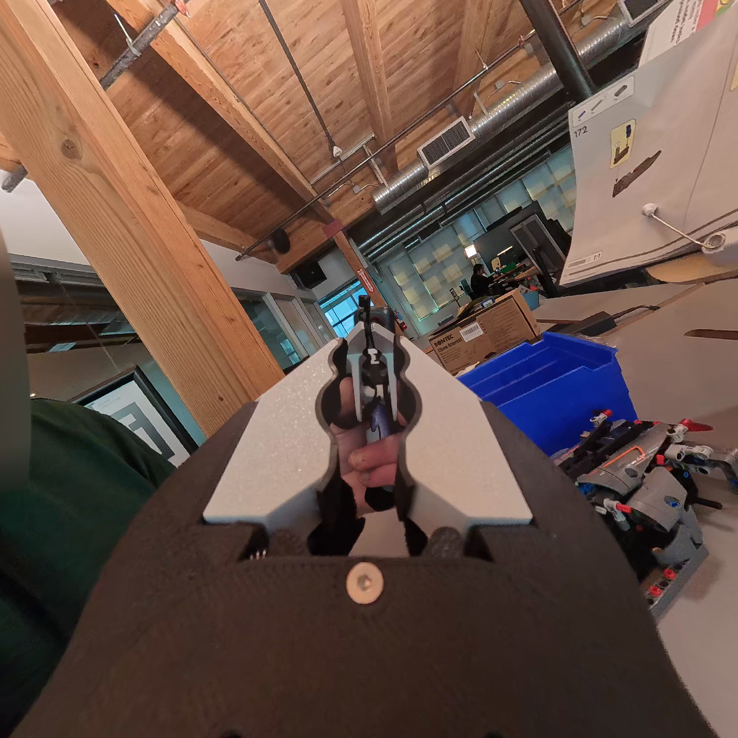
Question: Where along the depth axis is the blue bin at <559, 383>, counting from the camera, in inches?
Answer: 13 in from the camera.

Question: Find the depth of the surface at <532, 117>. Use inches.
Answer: 194 in or so.

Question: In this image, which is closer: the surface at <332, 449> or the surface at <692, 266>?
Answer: The surface at <332, 449> is nearer.

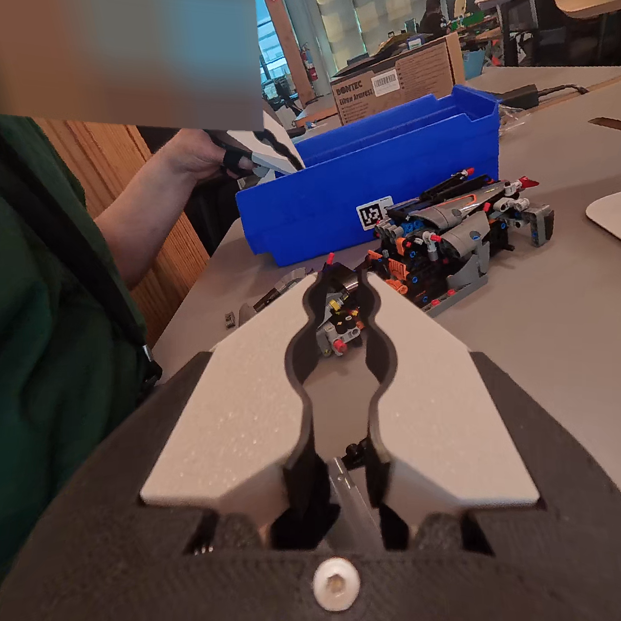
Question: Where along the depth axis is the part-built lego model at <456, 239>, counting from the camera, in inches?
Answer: 11 in from the camera.

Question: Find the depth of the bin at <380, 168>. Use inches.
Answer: 16 in or so.

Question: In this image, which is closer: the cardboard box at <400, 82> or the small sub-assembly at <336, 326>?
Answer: The small sub-assembly is nearer.

